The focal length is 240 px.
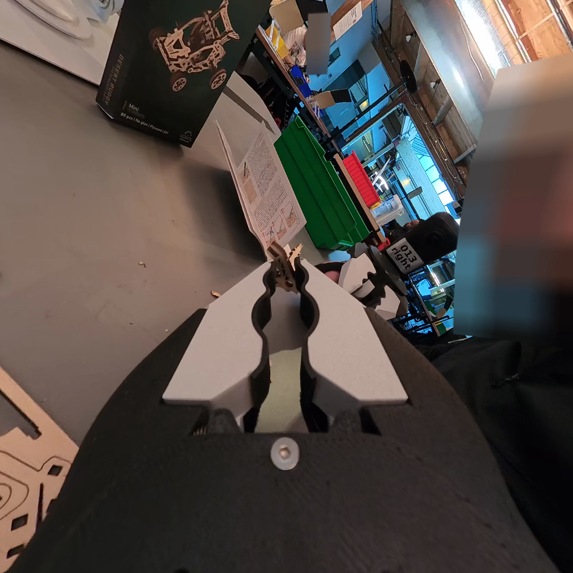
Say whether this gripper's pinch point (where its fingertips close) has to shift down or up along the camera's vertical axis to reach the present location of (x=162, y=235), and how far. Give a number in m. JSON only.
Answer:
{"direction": "up", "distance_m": 0.027}

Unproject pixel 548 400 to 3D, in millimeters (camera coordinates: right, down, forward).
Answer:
(236, 103, 216)

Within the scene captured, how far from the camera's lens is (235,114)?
51.1 centimetres

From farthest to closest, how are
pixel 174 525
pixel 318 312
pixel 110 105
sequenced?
pixel 110 105, pixel 318 312, pixel 174 525

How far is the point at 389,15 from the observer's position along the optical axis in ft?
16.075

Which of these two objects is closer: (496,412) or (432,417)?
(432,417)

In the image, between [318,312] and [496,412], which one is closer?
[318,312]

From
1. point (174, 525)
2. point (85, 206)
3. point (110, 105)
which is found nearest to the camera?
point (174, 525)

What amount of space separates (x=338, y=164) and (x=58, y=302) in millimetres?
1990

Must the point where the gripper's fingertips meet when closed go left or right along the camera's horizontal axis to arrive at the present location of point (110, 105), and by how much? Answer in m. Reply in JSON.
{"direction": "left", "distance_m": 0.145}

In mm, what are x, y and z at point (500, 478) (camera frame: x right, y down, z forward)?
(43, 39, 49)

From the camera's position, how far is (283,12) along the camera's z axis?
6.959 feet

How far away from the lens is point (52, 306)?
0.396ft

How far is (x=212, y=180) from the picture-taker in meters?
0.307

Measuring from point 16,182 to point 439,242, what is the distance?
1.134ft

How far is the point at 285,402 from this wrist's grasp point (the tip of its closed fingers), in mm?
149

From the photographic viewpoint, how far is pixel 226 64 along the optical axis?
235mm

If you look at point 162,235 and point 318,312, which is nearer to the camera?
point 318,312

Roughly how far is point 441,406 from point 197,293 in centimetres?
18.3

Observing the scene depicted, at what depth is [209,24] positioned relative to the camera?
19.8 cm

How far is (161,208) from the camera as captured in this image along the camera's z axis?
21.2cm

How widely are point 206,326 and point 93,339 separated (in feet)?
0.284

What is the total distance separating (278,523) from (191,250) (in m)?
0.211

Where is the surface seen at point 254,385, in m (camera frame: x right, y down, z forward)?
(-0.009, 0.029, 0.070)

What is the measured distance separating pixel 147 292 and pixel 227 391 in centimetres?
13.1

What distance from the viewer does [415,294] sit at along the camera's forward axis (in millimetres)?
4809

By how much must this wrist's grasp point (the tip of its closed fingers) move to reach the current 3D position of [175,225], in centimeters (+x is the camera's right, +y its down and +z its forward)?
(-10.1, -4.0, 6.5)
